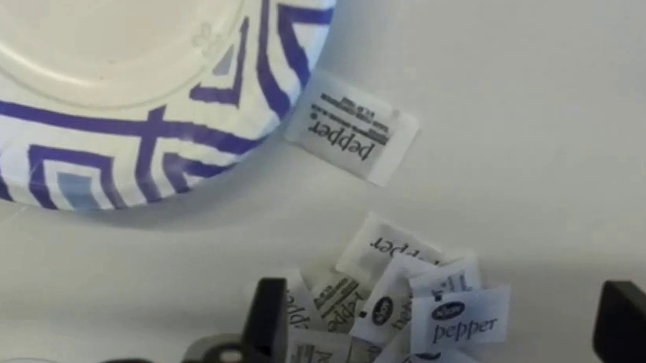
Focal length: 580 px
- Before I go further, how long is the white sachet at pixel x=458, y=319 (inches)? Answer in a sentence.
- I make the white sachet at pixel x=458, y=319 about 1.4 in.
